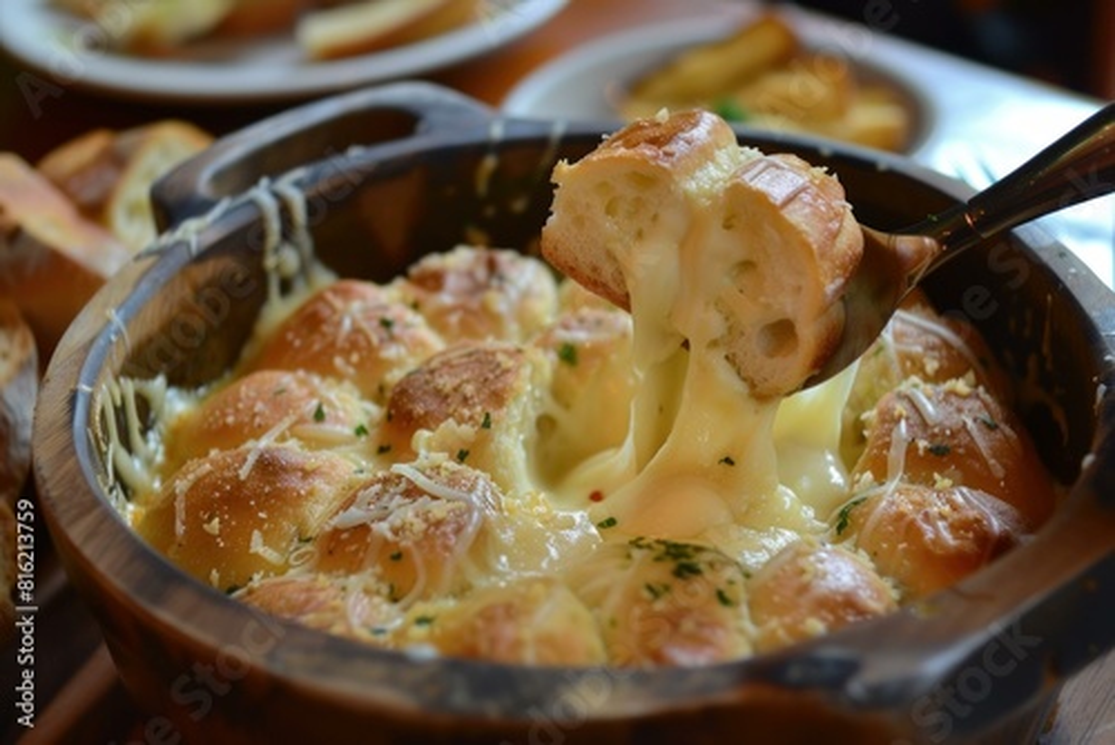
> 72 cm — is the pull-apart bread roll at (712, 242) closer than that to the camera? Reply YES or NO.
YES
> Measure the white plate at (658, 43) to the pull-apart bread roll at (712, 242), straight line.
40.8 cm
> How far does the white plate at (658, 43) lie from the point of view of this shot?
82.0 cm
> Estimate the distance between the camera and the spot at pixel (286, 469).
46.1 cm
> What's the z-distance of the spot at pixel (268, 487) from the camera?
45.7 cm
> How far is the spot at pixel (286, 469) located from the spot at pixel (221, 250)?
7.7 cm
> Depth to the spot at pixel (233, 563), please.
44.9 cm
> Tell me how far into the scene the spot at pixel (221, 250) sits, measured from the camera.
50.9 cm
